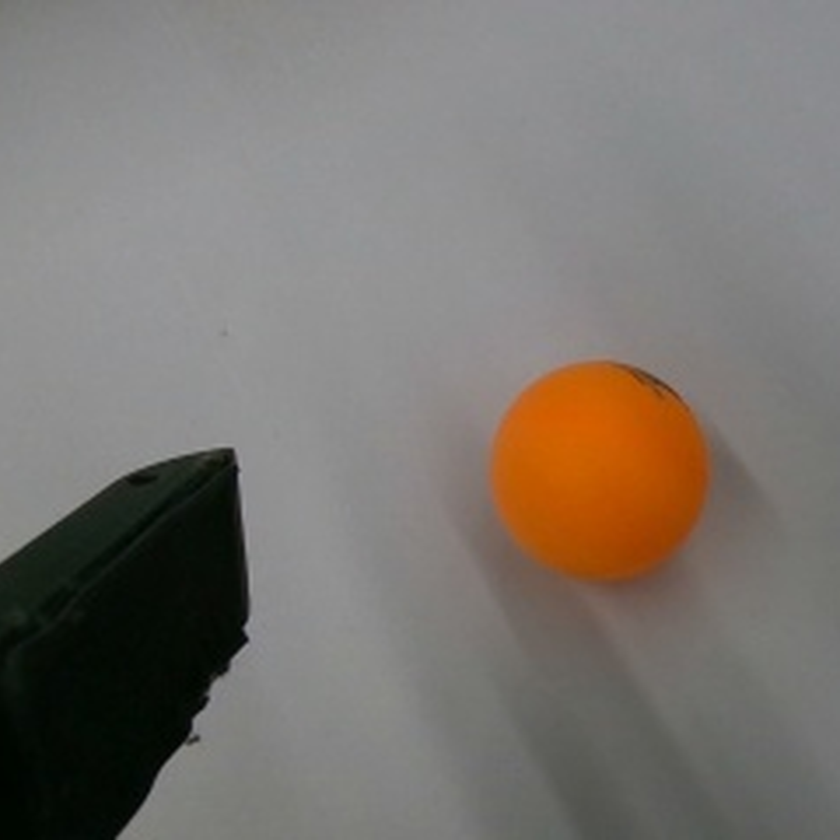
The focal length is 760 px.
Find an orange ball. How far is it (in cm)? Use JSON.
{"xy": [600, 470], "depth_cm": 12.5}
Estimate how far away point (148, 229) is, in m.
0.192
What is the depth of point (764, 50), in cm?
20.9
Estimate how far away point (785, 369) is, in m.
0.171
